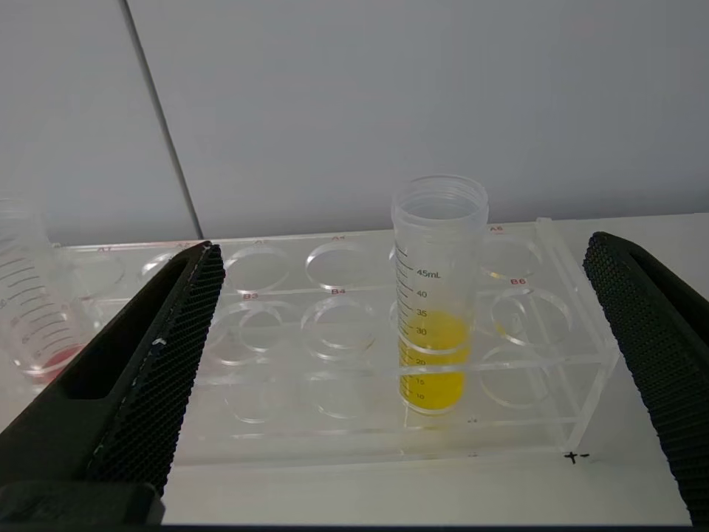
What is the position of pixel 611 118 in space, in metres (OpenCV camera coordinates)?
(0.170, -0.098, 0.314)

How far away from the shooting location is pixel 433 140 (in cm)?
31.9

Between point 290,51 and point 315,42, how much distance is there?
0.01 metres

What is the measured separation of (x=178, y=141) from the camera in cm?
31.3

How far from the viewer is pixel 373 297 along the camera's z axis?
10.96 inches

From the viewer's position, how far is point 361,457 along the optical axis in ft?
0.70

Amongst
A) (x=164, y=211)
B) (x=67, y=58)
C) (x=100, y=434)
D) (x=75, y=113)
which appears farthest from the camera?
(x=164, y=211)

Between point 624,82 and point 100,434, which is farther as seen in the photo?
point 624,82

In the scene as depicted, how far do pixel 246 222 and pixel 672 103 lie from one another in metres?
0.30

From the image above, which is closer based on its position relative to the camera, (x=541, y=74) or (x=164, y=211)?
(x=541, y=74)

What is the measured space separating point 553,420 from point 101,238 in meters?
0.33

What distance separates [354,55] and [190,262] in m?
0.21

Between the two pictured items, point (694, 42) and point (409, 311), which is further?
point (694, 42)

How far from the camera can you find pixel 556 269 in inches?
8.05

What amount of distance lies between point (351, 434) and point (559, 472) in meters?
0.09

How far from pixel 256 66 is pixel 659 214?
1.027 feet

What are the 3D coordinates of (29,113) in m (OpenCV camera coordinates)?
(-0.198, -0.093, 0.297)

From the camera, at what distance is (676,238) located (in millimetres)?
323

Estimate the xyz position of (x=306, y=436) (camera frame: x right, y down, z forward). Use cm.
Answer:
(-2.2, 7.9, 22.2)

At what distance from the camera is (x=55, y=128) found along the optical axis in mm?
304

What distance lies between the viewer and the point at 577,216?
36.1 cm

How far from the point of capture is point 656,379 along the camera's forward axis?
3.62 inches

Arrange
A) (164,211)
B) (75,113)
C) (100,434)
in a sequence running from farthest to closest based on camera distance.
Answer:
1. (164,211)
2. (75,113)
3. (100,434)
